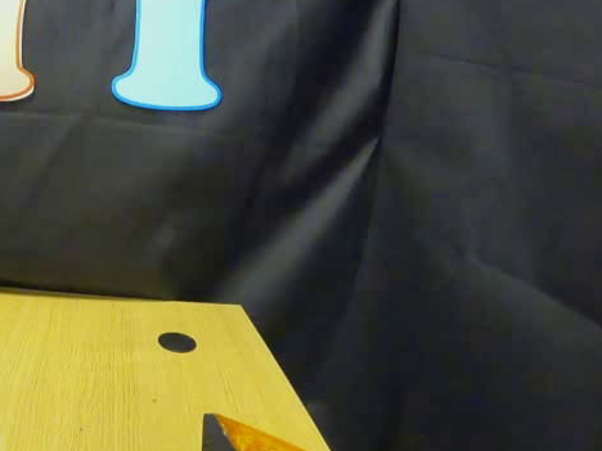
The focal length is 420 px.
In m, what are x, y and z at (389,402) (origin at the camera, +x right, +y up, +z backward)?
(0.219, -0.386, -0.772)

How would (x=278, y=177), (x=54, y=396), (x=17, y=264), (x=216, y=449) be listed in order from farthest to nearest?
(x=278, y=177) > (x=17, y=264) > (x=54, y=396) > (x=216, y=449)

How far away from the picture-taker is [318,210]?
795 mm

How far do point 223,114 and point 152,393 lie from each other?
47.5cm

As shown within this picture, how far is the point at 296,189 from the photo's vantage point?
75.3 cm

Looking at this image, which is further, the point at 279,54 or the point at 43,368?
the point at 279,54

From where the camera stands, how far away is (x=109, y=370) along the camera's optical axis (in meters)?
0.434

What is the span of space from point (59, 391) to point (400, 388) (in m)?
0.637

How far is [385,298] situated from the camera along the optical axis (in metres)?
0.824

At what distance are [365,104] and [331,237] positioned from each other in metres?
0.299

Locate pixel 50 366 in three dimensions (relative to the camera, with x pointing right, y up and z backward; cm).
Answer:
(-28.8, -20.0, -40.0)

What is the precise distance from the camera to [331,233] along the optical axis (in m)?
0.825

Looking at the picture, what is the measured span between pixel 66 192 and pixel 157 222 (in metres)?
0.159

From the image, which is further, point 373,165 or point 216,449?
point 373,165

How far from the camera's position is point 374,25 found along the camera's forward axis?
0.747 meters

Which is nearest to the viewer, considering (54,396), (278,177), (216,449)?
(216,449)

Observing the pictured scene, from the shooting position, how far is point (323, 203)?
0.798 metres

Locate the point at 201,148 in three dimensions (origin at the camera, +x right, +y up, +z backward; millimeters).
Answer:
(-151, 138, -628)

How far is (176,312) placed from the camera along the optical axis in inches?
25.53

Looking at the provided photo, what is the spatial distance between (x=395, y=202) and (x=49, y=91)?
0.656 meters

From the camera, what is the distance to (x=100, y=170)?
564 mm

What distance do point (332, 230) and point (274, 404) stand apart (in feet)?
1.433

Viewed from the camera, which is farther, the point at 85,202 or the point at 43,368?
the point at 85,202
